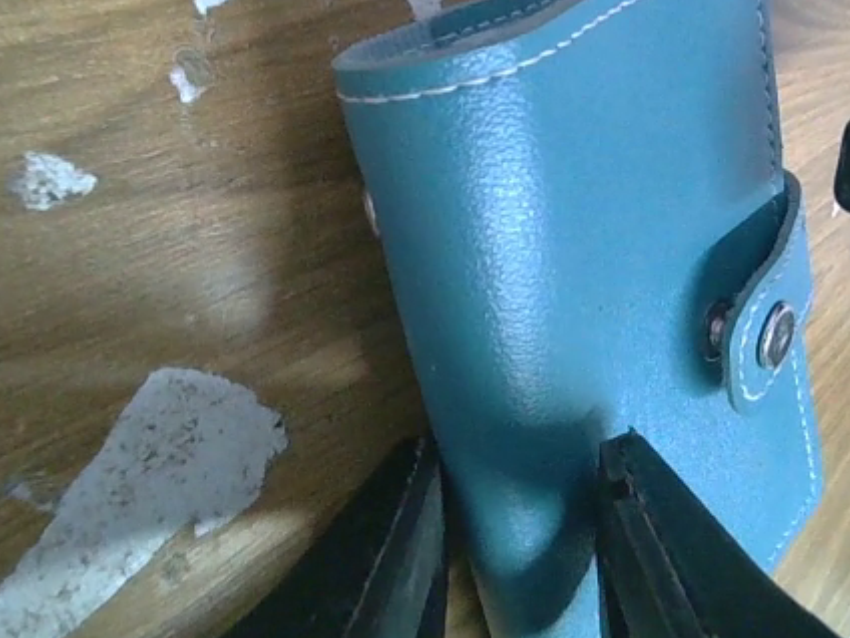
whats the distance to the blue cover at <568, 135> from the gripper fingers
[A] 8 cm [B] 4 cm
[B]
